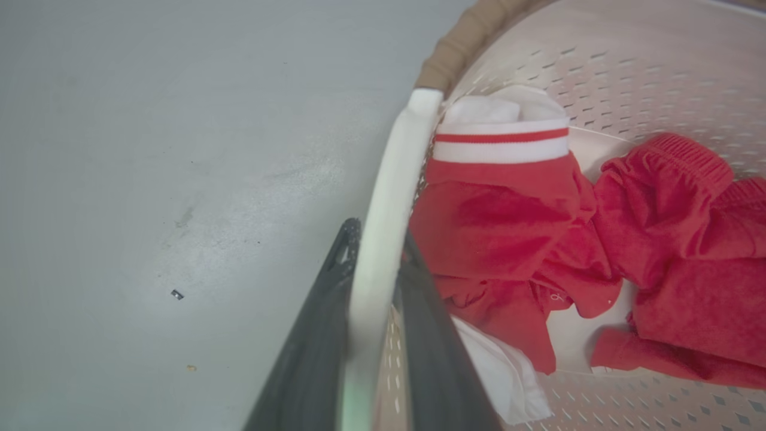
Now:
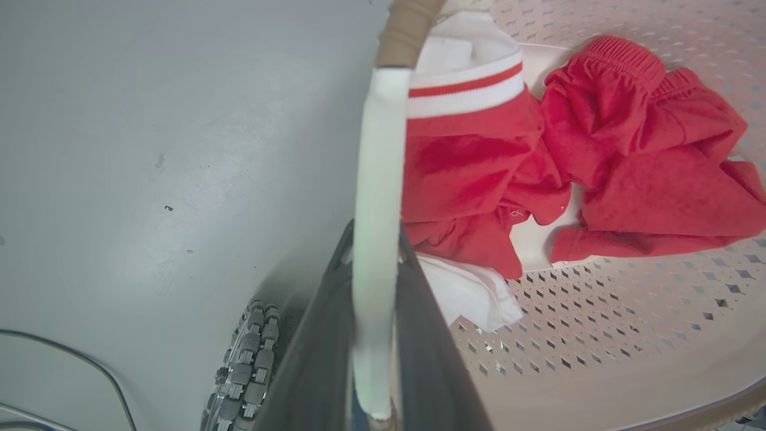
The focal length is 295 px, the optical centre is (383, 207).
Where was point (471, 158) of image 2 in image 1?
moved
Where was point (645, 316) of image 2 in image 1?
out of view
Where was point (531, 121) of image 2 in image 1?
moved
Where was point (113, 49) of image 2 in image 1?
[150, 36]
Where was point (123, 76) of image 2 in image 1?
[157, 80]
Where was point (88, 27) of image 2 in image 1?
[121, 0]
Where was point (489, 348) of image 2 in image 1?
out of view
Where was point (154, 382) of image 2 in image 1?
out of view
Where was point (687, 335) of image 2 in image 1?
out of view
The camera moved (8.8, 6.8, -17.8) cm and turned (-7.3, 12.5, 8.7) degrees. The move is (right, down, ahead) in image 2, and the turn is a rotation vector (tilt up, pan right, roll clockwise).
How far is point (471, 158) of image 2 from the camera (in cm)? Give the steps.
In image 1: it moved, so can't triangulate
Depth by eye ≈ 18.2 cm
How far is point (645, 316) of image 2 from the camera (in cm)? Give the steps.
In image 1: out of view, so can't triangulate
Depth by eye ≈ 26.0 cm
